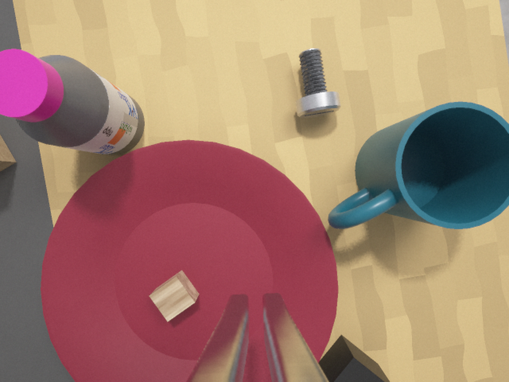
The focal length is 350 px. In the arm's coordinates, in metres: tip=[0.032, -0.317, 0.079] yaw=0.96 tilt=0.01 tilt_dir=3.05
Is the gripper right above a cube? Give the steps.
Cube: at (350, 364)
Spot straight below the gripper: (256, 258)
Gap right in the image ≈ 0.059 m
Gap up in the image ≈ -0.065 m
Image right, in the arm's axes = (cos(yaw), sin(yaw)) = (cos(0.96), sin(0.96)) = (0.574, 0.819)
Image up, in the arm's axes = (-sin(yaw), cos(yaw)) = (-0.819, 0.574)
Move = gap right × image right + gap up × image up = 0.059 × (0.574, 0.819) + (-0.065) × (-0.819, 0.574) = (0.087, 0.011) m
New position = tip + move = (0.032, -0.317) + (0.087, 0.011) = (0.119, -0.306) m
Distance to move = √(0.087² + 0.011²) = 0.088 m
Lined up (within 0.02 m)? 0.088 ≥ 0.02, so no
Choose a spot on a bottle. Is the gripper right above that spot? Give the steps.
Bottle: at (67, 104)
Spot straight below the gripper: (256, 258)
Gap right in the image ≈ -0.089 m
Gap up in the image ≈ 0.098 m
Image right, in the arm's axes = (cos(yaw), sin(yaw)) = (cos(0.96), sin(0.96)) = (0.574, 0.819)
Image up, in the arm's axes = (-sin(yaw), cos(yaw)) = (-0.819, 0.574)
Move = gap right × image right + gap up × image up = -0.089 × (0.574, 0.819) + 0.098 × (-0.819, 0.574) = (-0.131, -0.017) m
New position = tip + move = (0.032, -0.317) + (-0.131, -0.017) = (-0.099, -0.334) m
Distance to move = √((-0.131)² + (-0.017)²) = 0.132 m
Lined up (within 0.02 m)? 0.132 ≥ 0.02, so no
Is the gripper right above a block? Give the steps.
Block: at (174, 295)
Spot straight below the gripper: (256, 258)
Gap right in the image ≈ -0.057 m
Gap up in the image ≈ -0.020 m
Image right, in the arm's axes = (cos(yaw), sin(yaw)) = (cos(0.96), sin(0.96)) = (0.574, 0.819)
Image up, in the arm's axes = (-sin(yaw), cos(yaw)) = (-0.819, 0.574)
Move = gap right × image right + gap up × image up = -0.057 × (0.574, 0.819) + (-0.020) × (-0.819, 0.574) = (-0.016, -0.058) m
New position = tip + move = (0.032, -0.317) + (-0.016, -0.058) = (0.016, -0.375) m
Distance to move = √((-0.016)² + (-0.058)²) = 0.060 m
Lined up (within 0.02 m)? 0.060 ≥ 0.02, so no
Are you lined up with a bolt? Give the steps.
Bolt: at (315, 87)
Spot straight below the gripper: (256, 258)
Gap right in the image ≈ 0.045 m
Gap up in the image ≈ 0.119 m
Image right, in the arm's axes = (cos(yaw), sin(yaw)) = (cos(0.96), sin(0.96)) = (0.574, 0.819)
Image up, in the arm's axes = (-sin(yaw), cos(yaw)) = (-0.819, 0.574)
Move = gap right × image right + gap up × image up = 0.045 × (0.574, 0.819) + 0.119 × (-0.819, 0.574) = (-0.072, 0.105) m
New position = tip + move = (0.032, -0.317) + (-0.072, 0.105) = (-0.040, -0.212) m
Distance to move = √((-0.072)² + 0.105²) = 0.127 m
Lined up (within 0.02 m)? 0.127 ≥ 0.02, so no
